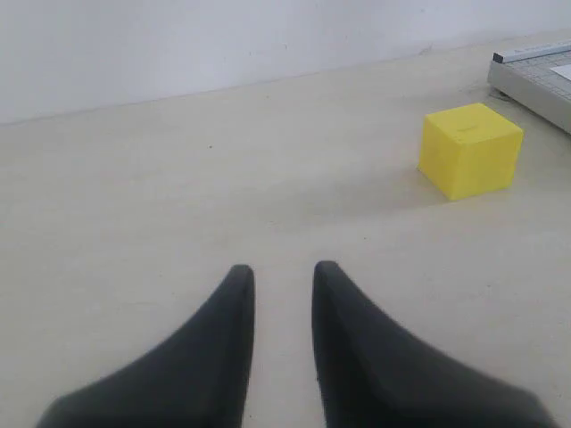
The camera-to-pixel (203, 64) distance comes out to 63 centimetres.
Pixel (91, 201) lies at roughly 45 centimetres from the camera.
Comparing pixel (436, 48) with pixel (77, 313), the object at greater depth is pixel (436, 48).
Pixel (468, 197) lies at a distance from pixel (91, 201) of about 37 centimetres.
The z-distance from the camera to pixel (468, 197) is 40 centimetres.
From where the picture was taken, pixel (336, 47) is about 65 centimetres away.
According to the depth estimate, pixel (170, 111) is 61 centimetres from the camera.
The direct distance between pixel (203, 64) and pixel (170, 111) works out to 9 centimetres.
